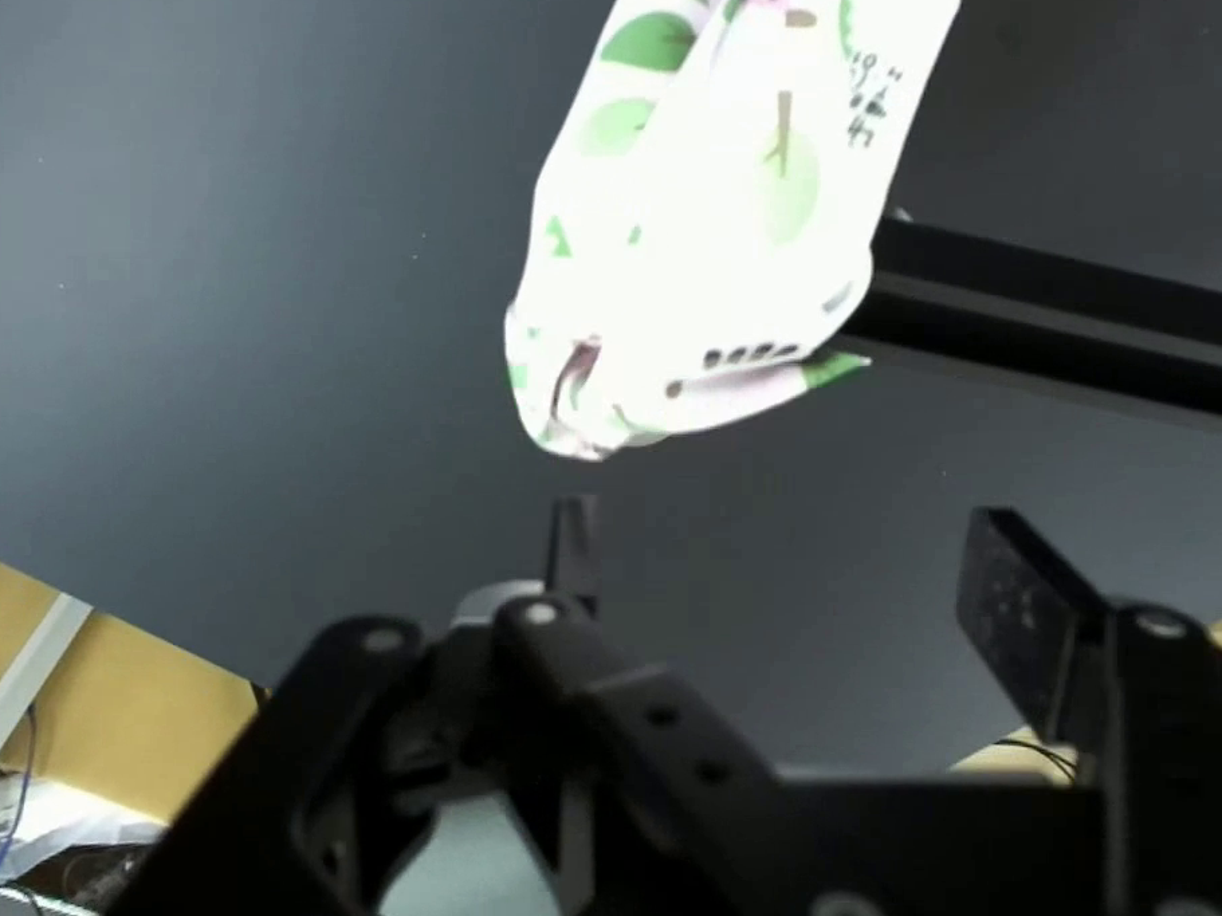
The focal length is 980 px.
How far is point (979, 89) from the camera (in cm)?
37.8
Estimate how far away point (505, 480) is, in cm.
51.7
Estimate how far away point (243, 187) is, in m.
0.422
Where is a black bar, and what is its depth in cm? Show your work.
Position in the image: (1100, 335)
Edge pixels: (1149, 413), (1178, 283)
Size in pixels = √((1178 − 1149)² + (413 − 283)²) = 133 px
Physical size ≈ 2.7 cm
Distance = focal length × physical size / size in pixels = 980 × 2.7 / 133 = 19.9 cm
